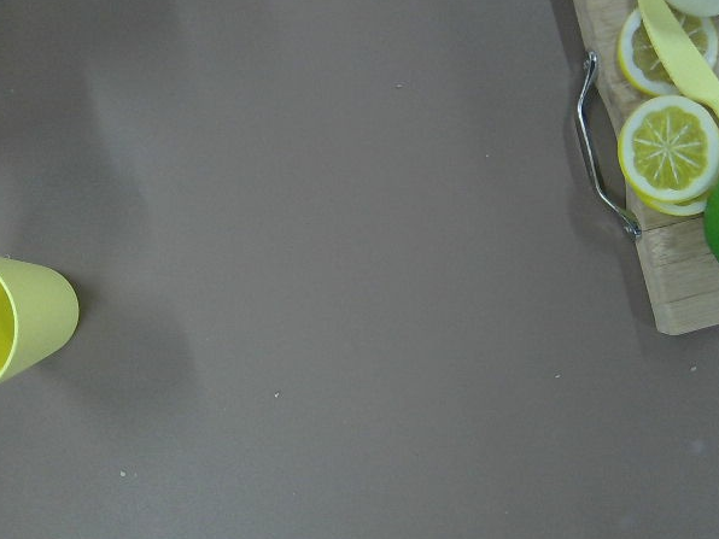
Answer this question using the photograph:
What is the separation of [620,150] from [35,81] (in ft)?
1.165

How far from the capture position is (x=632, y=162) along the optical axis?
0.316m

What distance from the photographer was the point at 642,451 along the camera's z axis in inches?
13.81

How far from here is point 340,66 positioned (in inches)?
13.69

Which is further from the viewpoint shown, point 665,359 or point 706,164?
point 665,359

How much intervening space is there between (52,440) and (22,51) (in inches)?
9.68

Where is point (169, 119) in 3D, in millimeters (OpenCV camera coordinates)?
(-119, -93, 348)

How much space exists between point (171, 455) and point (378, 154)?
228mm

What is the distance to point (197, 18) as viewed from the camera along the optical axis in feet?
1.140

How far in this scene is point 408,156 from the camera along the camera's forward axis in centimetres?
34.8

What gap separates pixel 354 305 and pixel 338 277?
2.0 cm

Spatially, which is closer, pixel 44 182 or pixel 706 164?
pixel 706 164

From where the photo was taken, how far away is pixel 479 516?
0.351m

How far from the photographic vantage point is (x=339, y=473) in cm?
35.1

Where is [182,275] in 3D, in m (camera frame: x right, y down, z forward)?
(-0.110, 0.004, 0.349)

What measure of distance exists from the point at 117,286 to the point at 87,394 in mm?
71

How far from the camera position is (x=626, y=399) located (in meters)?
0.350

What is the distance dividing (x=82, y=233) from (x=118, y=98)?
0.287ft

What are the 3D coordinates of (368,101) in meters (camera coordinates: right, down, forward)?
(0.006, -0.104, 0.348)

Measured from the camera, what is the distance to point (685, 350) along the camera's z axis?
350mm
